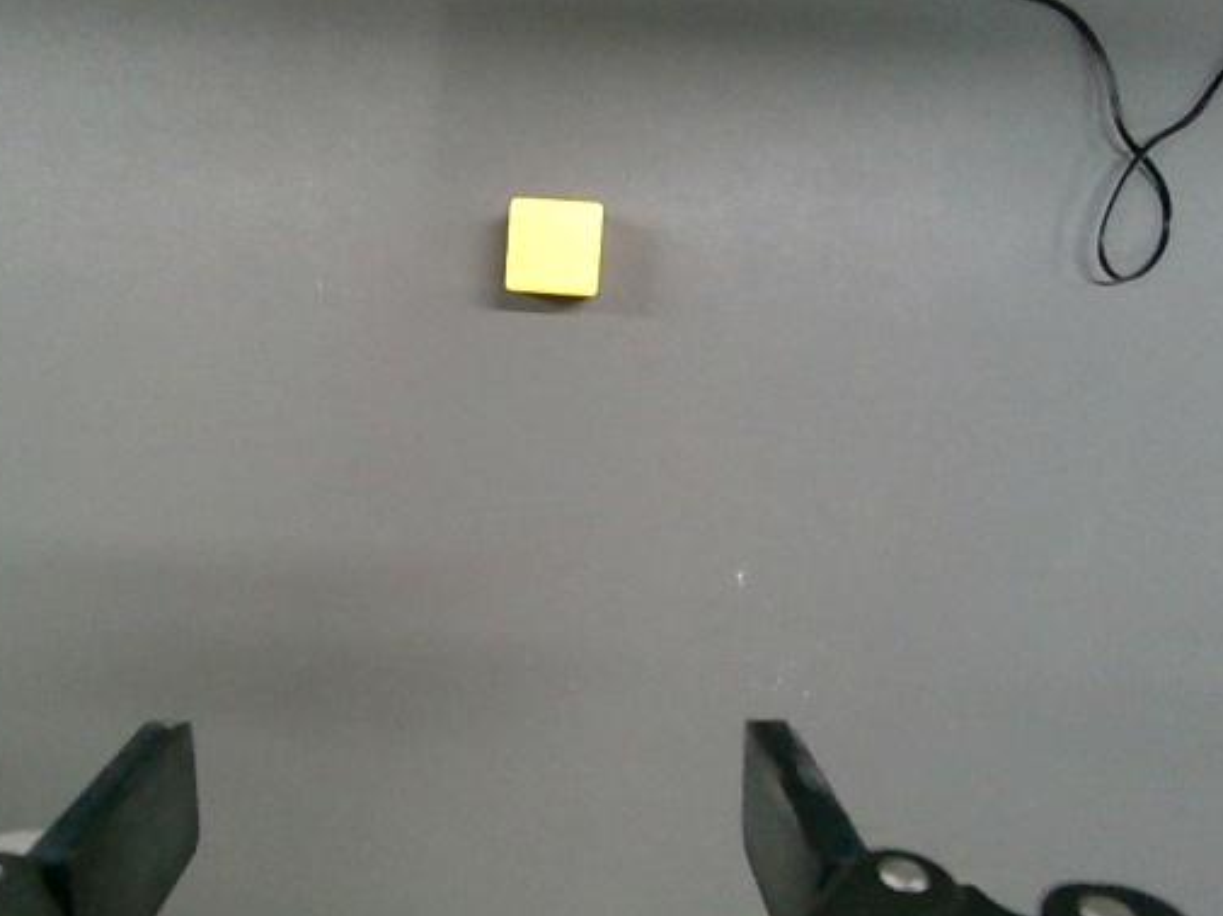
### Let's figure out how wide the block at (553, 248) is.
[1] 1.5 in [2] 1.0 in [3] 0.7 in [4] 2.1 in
[4]

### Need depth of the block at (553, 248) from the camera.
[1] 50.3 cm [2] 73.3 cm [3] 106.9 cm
[1]

